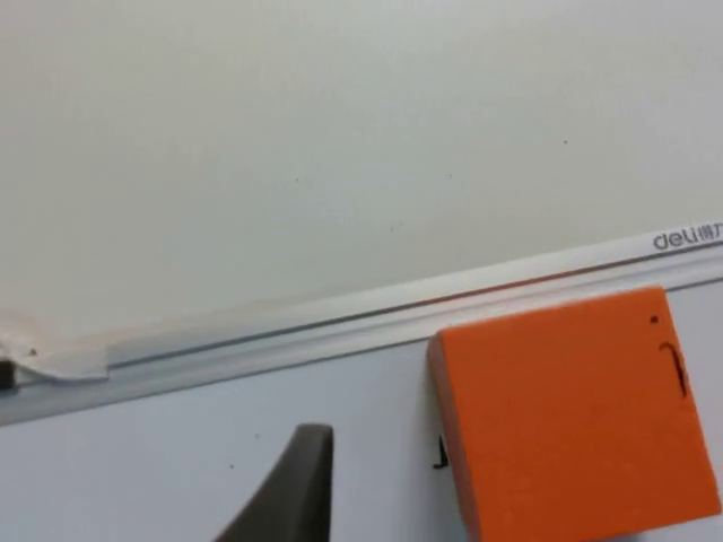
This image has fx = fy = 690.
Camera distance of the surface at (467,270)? roughly 20.2 cm
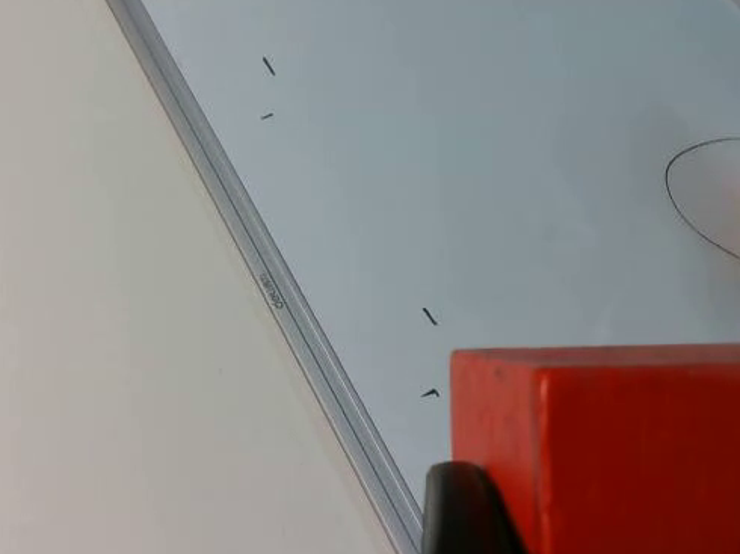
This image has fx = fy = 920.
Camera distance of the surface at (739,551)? roughly 10.2 cm
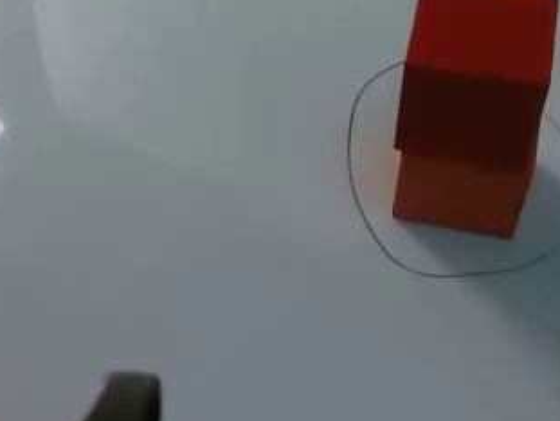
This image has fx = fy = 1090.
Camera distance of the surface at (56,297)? roughly 44.4 cm
